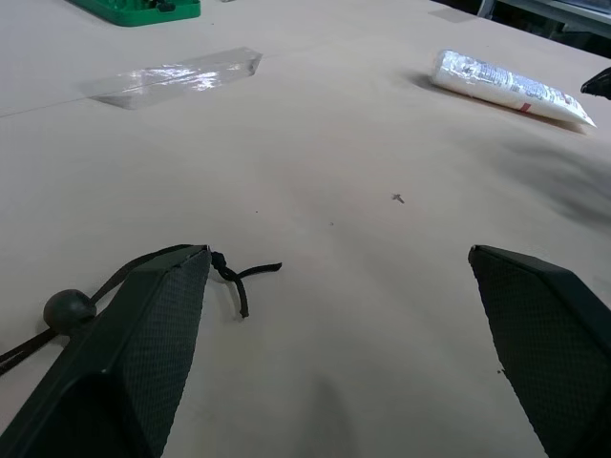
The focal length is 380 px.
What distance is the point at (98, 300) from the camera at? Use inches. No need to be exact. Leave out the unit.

6

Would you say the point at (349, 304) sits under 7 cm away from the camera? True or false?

false

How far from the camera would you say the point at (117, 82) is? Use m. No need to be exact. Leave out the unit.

0.28

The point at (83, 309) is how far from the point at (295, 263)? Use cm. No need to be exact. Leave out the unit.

8

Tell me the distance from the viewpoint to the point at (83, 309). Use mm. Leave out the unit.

132

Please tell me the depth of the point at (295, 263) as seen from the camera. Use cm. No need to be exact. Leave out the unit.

17

